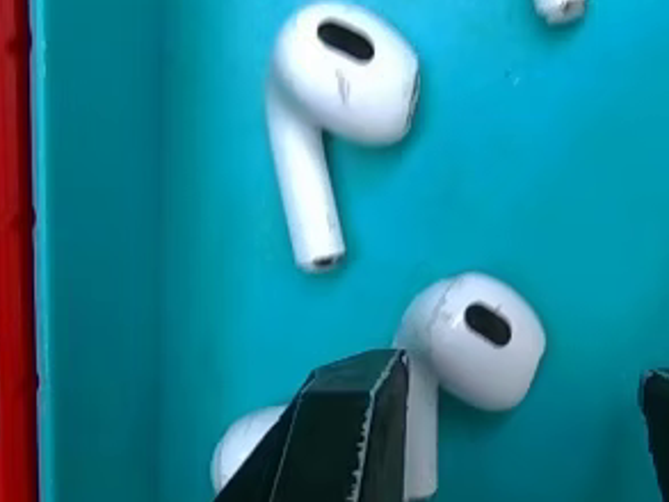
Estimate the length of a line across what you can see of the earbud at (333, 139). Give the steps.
Physical size ≈ 3.1 cm
Edge pixels: (312, 271), (356, 7)
Size in pixels = √((356 - 312)² + (271 - 7)²) = 268 px
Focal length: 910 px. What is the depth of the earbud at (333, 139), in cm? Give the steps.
Distance from the camera = focal length × physical size / size in pixels = 910 × 3.1 / 268 = 10.5 cm
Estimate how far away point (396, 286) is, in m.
0.114
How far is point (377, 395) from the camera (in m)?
0.090
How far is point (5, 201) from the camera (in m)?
0.089
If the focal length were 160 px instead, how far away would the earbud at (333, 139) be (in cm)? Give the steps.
Distance from the camera = focal length × physical size / size in pixels = 160 × 3.1 / 268 = 1.9 cm
